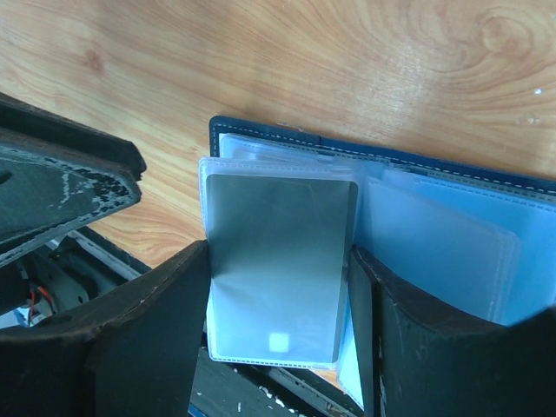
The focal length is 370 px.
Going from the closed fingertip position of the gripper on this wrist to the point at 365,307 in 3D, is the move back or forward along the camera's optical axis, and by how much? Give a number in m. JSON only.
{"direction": "back", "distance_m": 0.045}

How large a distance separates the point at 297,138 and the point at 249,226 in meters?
0.043

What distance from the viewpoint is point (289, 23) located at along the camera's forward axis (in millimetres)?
141

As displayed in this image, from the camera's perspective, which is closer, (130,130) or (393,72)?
(393,72)

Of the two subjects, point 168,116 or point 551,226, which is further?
point 168,116

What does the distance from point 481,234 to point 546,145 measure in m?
0.033

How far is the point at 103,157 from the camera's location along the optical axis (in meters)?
0.135

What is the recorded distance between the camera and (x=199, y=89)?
0.175 metres

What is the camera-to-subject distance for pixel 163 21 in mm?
175

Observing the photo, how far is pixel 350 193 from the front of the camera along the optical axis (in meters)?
0.130

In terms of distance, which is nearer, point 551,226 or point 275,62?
point 551,226

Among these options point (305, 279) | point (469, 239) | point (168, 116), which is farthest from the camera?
point (168, 116)

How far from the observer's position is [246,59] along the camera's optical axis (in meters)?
0.157

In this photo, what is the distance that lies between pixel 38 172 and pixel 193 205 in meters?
0.092

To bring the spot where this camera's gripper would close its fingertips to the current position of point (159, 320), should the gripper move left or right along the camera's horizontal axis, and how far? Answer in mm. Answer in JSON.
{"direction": "left", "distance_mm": 29}

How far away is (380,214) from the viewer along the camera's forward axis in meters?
0.133

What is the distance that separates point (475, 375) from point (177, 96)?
0.570ft

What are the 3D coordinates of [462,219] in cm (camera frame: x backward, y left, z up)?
(-11.9, -6.0, -0.4)

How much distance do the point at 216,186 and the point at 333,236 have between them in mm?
46

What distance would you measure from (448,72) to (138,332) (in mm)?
116

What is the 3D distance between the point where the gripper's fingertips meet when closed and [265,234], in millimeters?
14

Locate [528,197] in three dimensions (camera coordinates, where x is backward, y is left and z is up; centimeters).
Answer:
(-11.0, -7.7, 0.3)

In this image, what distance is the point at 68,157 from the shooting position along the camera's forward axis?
4.54 inches

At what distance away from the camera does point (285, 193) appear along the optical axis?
132 millimetres

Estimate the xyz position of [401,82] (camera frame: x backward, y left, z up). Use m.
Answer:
(-0.125, -0.043, 0.043)

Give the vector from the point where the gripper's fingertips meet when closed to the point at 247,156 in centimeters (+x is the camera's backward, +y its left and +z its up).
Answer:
(-1.7, 1.4, 4.0)

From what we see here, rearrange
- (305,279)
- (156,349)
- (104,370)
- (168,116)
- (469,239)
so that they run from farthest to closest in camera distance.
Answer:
(168,116)
(305,279)
(469,239)
(156,349)
(104,370)
